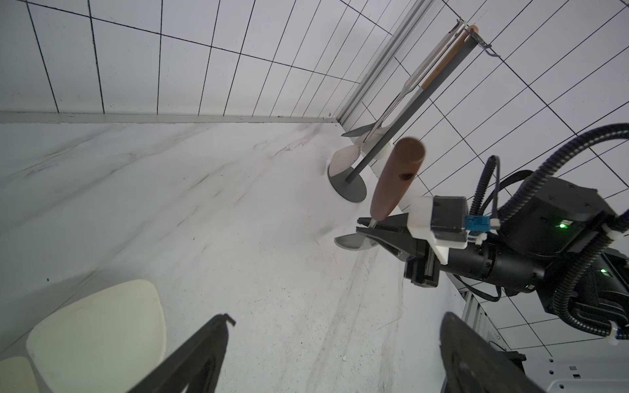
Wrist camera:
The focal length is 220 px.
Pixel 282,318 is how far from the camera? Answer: About 0.355 m
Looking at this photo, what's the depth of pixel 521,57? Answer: About 0.521 m
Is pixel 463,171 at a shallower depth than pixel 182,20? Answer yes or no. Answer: No
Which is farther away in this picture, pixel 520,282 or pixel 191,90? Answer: Pixel 191,90
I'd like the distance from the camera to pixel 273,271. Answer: About 0.387 m
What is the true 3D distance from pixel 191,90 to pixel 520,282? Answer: About 0.602 m
